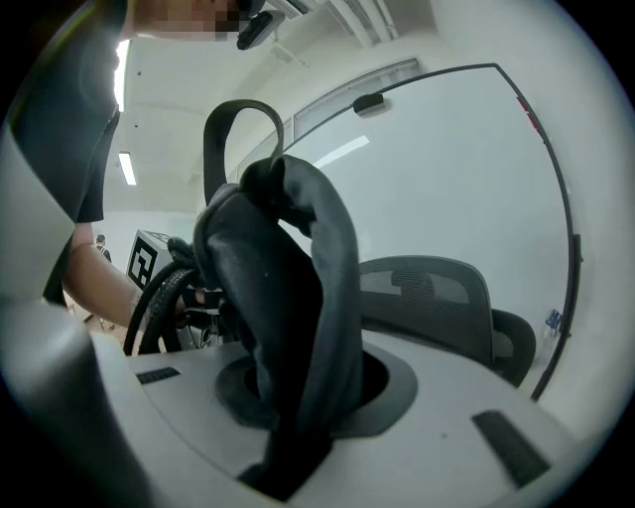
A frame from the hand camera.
From the camera's point of view, is the point at column 404, row 124 or the chair located at column 432, row 299 farther away?
the point at column 404, row 124

Could you tell me how far apart the chair located at column 432, row 299 and the point at column 380, row 247 really are?
9.3 in

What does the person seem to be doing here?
Handling black cables or equipment

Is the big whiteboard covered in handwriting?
No, the whiteboard looks blank.

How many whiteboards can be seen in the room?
There is one whiteboard.

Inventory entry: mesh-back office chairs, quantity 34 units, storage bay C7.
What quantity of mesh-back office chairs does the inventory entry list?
34 units

Give me the depth of the point at column 380, row 247.
17.4 in

